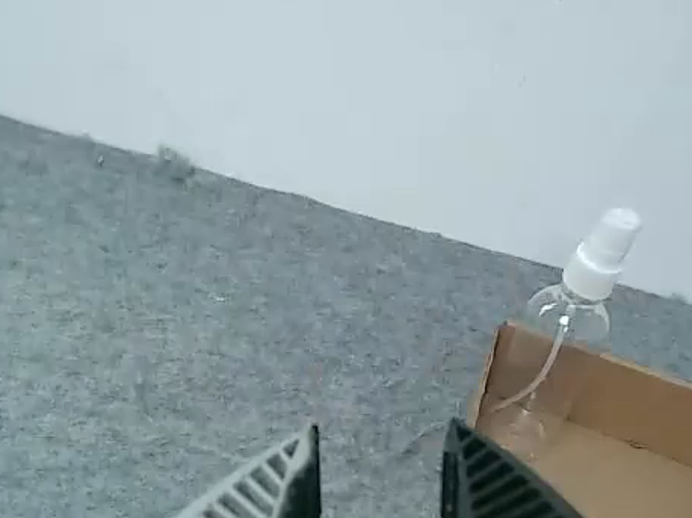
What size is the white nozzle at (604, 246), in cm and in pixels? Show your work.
Real size ≈ 4.9 cm
Opposite edges: (580, 295), (623, 209)
Size in the image = √((623 - 580)² + (295 - 209)²) = 96 px
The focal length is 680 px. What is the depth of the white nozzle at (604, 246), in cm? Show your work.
Distance from the camera = focal length × real size / size in the image = 680 × 4.9 / 96 = 34.7 cm
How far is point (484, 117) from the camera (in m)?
0.55
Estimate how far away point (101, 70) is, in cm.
57.9
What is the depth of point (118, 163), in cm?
54.1
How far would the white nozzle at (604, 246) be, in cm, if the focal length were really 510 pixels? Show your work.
Distance from the camera = focal length × real size / size in the image = 510 × 4.9 / 96 = 26.0 cm
